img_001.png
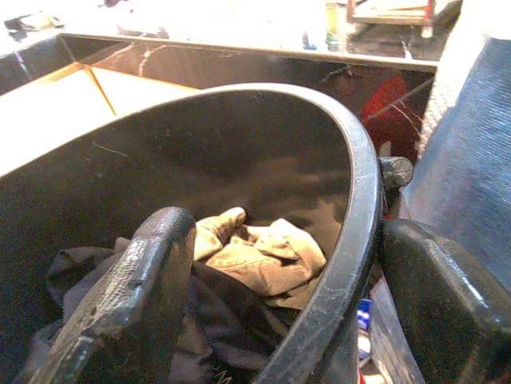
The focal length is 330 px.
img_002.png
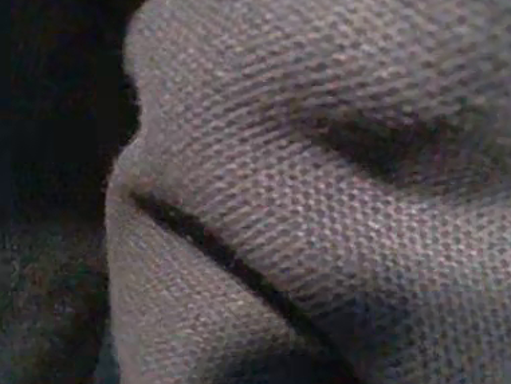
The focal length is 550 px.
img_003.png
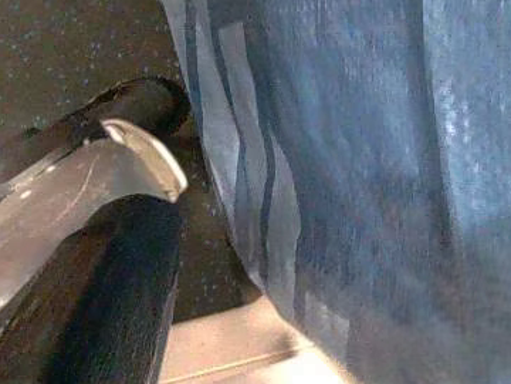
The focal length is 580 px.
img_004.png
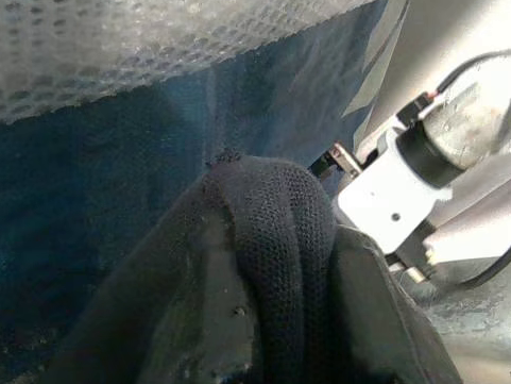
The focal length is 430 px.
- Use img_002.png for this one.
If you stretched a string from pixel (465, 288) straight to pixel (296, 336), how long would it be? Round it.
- 2 centimetres
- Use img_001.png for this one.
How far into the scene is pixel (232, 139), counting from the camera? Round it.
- 28 centimetres
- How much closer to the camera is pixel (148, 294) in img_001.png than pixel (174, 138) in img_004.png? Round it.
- 19 centimetres
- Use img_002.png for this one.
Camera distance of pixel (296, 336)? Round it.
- 6 centimetres
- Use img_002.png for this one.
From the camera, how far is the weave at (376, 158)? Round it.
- 5 centimetres
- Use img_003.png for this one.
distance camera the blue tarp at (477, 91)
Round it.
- 12 centimetres
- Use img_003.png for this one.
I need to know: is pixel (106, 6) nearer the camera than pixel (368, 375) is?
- no
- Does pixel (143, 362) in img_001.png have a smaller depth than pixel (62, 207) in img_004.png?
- yes
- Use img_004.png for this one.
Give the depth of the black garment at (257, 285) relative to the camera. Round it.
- 7 centimetres
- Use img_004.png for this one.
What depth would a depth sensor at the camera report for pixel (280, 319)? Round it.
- 7 centimetres
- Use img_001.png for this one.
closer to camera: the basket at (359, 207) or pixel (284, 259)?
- the basket at (359, 207)
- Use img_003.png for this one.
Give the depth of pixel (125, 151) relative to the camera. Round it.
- 29 centimetres
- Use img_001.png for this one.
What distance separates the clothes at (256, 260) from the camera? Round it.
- 28 centimetres
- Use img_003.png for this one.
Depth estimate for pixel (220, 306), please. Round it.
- 67 centimetres
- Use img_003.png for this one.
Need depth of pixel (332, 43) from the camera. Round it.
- 18 centimetres
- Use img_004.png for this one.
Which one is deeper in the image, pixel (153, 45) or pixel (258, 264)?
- pixel (153, 45)
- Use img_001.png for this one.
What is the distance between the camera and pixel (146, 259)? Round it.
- 7 centimetres
